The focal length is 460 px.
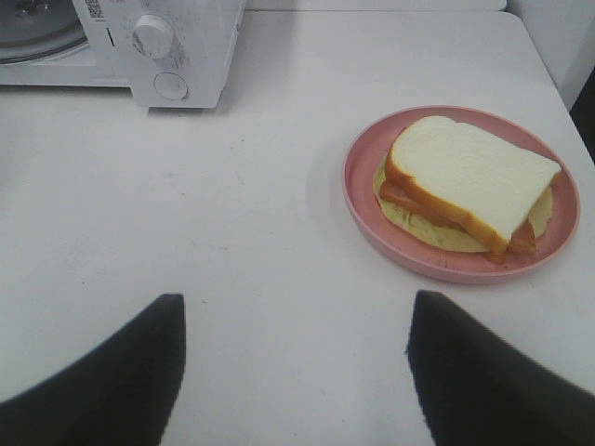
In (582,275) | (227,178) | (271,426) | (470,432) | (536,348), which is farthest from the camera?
(227,178)

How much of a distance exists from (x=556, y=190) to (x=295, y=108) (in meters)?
0.29

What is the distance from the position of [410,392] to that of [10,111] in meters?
0.53

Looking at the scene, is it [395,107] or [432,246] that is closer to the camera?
[432,246]

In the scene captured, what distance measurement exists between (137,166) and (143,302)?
16.4 centimetres

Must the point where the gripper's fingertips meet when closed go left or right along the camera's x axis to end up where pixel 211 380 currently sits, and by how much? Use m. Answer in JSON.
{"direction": "left", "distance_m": 0.064}

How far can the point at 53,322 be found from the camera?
380 mm

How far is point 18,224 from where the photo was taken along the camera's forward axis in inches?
17.55

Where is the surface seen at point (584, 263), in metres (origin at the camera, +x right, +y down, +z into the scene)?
(0.248, 0.049, 0.407)

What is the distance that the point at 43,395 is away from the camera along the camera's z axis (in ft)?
0.24

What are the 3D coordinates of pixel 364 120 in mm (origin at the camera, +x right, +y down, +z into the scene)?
(77, -98, 532)

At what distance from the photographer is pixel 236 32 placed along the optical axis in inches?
23.96

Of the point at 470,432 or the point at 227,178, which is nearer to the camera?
the point at 470,432

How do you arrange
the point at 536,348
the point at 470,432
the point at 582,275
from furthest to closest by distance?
the point at 582,275 > the point at 536,348 > the point at 470,432

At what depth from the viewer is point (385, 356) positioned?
35.6cm

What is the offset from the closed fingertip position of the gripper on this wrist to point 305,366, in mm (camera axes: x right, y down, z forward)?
(5, 90, 232)

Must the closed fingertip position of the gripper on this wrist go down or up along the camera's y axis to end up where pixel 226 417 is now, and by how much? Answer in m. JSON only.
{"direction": "down", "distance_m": 0.118}

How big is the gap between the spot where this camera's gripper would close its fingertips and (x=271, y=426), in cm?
24.1

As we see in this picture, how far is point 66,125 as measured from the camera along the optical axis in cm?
53.5

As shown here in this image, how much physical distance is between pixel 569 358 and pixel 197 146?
39.5 centimetres

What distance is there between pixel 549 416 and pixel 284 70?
1.875 feet

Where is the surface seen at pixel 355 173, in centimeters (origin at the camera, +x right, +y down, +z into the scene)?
(5.6, -3.2, 45.3)

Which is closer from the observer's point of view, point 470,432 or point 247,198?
point 470,432

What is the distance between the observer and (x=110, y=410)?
2.90 inches

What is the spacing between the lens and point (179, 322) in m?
0.11

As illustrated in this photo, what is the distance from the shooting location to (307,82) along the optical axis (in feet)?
1.91

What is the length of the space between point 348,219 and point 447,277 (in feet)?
0.35
